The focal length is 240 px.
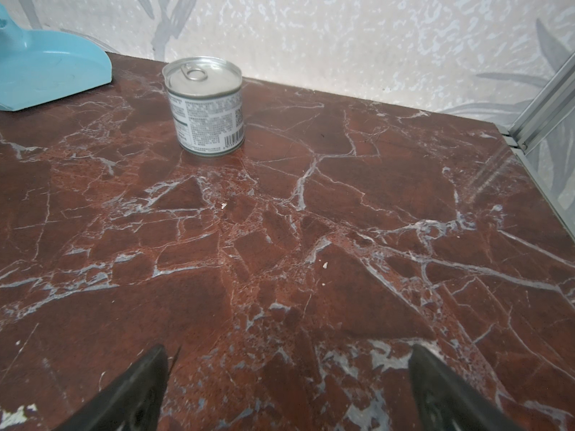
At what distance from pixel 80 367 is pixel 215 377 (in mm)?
78

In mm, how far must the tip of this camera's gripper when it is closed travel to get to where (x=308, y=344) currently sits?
73

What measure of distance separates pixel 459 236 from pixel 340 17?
31.1 centimetres

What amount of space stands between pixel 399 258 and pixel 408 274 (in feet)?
0.05

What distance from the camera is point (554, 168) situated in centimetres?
35.2

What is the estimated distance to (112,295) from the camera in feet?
0.55

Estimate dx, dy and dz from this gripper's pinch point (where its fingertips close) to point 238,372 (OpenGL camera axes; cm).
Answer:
(-3.1, -3.8, -5.3)

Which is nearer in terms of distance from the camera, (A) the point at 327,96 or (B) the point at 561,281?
(B) the point at 561,281

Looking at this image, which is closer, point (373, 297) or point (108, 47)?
point (373, 297)

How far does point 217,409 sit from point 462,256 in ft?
0.73

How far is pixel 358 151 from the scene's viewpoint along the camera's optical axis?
29.1cm

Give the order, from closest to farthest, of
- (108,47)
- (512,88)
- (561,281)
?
(561,281)
(512,88)
(108,47)

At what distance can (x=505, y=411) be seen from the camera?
150 mm

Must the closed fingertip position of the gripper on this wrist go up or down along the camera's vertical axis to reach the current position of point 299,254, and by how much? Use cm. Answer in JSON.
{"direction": "up", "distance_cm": 2.1}

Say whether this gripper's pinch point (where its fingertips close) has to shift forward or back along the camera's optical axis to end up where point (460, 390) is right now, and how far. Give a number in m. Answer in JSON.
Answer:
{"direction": "back", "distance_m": 0.026}

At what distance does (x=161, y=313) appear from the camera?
16.3 cm

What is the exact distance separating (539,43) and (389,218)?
0.34 meters

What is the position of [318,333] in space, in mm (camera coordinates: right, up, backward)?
(22, -75, -166)

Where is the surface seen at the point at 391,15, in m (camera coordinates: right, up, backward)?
(0.142, 0.254, -0.331)

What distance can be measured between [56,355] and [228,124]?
8.09 inches

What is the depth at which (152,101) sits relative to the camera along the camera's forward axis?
0.31 m

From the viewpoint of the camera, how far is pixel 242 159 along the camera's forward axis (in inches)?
10.29

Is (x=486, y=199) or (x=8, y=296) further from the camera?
(x=486, y=199)

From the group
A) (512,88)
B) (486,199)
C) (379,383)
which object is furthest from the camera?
(512,88)

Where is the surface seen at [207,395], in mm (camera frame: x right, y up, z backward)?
(-46, -97, -139)

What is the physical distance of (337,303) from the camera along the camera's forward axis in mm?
179

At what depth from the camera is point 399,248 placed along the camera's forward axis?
214mm
